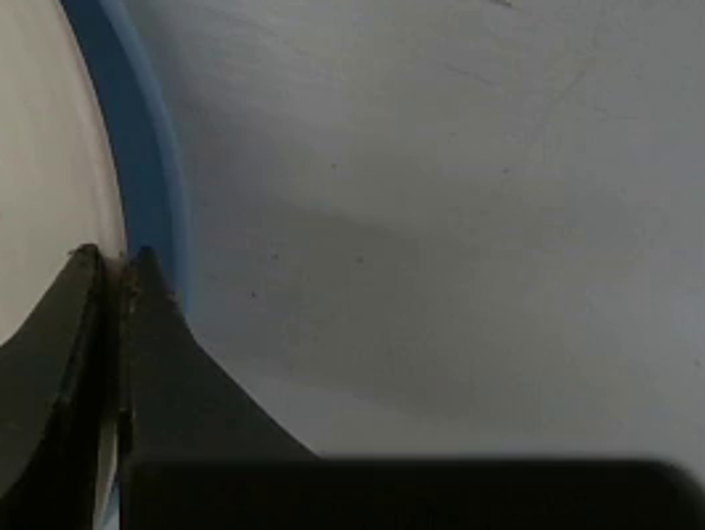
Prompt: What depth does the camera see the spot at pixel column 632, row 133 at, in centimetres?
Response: roughly 19.7 centimetres

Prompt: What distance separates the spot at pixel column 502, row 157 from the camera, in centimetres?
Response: roughly 20.0 centimetres

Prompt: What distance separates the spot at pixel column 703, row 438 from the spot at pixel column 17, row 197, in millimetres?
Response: roughly 140 millimetres

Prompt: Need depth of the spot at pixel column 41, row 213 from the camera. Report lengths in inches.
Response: roughly 6.5 inches

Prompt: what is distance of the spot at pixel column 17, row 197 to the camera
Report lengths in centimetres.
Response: roughly 16.5 centimetres

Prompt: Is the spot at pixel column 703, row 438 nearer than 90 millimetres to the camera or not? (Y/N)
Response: N

